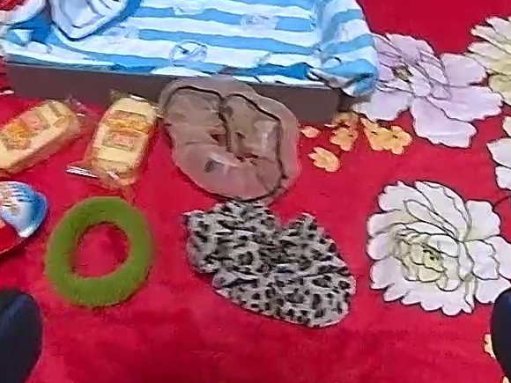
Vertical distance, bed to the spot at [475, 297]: 0.0 cm.
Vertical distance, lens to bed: 29.6 cm.
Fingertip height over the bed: 18.1 cm.
